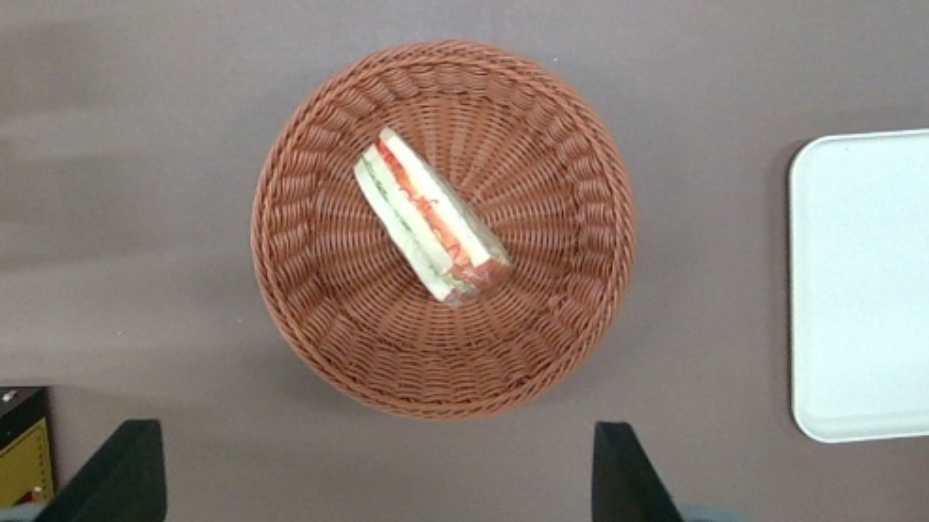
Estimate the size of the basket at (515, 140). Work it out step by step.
Physical size: about 29.1 cm
Edges: (310, 364), (578, 96)
Apparent size = sqrt((578 - 310)^2 + (364 - 96)^2) = 379 px
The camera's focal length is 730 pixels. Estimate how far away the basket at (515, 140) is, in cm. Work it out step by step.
Distance = focal length * physical size / apparent size = 730 * 29.1 / 379 = 56.1 cm
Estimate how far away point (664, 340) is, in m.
0.627
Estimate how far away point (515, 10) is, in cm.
59.5
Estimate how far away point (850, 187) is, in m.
0.609
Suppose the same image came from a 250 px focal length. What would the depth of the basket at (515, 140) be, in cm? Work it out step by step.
Distance = focal length * physical size / apparent size = 250 * 29.1 / 379 = 19.2 cm
